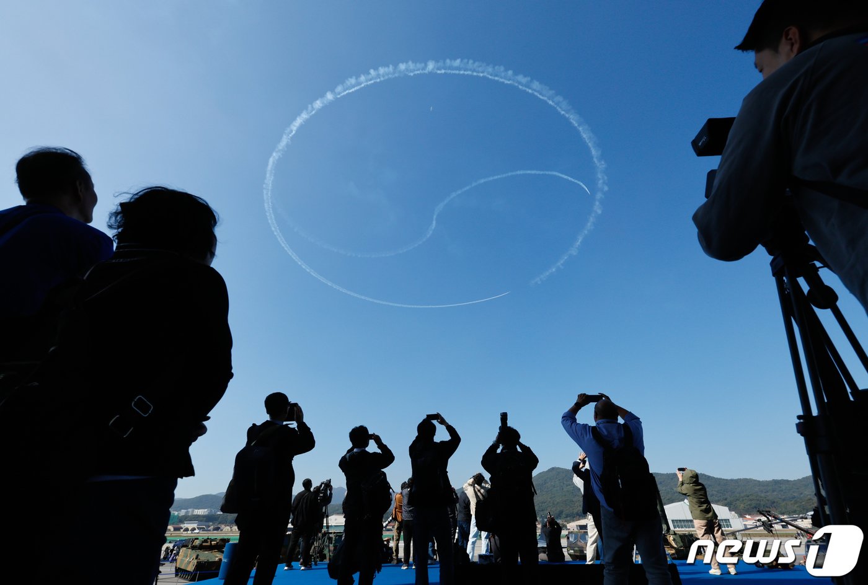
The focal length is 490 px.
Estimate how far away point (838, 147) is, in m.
1.541
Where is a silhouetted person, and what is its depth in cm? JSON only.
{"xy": [513, 502], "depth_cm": 461.9}
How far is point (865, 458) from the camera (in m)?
1.526
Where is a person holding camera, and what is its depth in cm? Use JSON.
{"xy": [433, 496], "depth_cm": 460.4}
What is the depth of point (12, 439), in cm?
142.0
